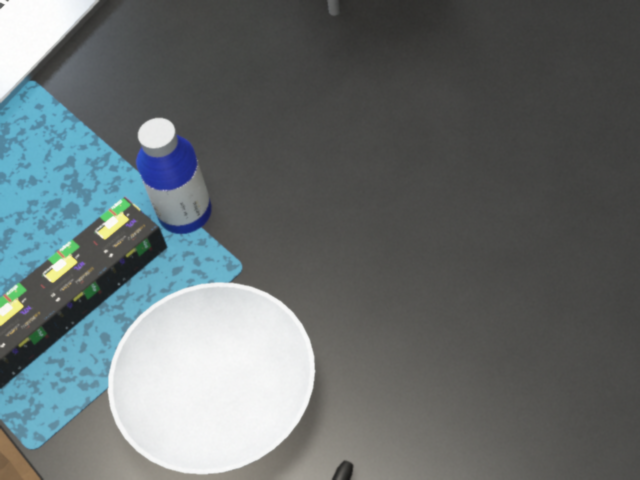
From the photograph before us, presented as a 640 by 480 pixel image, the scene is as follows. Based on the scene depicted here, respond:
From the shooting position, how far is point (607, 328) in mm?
907

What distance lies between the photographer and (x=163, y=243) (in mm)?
976

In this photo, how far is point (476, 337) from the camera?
914 mm

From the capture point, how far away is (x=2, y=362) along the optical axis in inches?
35.67

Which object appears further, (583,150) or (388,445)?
(583,150)

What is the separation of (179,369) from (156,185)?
15.4 cm

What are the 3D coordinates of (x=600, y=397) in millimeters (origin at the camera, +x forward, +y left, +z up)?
(876, -221, -124)

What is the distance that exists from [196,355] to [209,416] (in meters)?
0.06

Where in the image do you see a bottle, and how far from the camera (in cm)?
(172,178), 92.2 cm

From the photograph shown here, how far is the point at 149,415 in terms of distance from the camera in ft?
2.91

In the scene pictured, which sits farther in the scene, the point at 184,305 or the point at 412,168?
the point at 412,168

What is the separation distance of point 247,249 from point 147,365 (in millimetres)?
142

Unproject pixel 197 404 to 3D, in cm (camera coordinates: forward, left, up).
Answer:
(90.1, 9.9, -13.3)

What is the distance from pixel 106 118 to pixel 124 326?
231mm

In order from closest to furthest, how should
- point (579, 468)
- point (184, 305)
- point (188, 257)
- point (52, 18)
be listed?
1. point (579, 468)
2. point (184, 305)
3. point (188, 257)
4. point (52, 18)

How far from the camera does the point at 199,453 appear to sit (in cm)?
87.1

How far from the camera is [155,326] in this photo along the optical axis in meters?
0.91

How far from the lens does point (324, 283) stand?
954mm
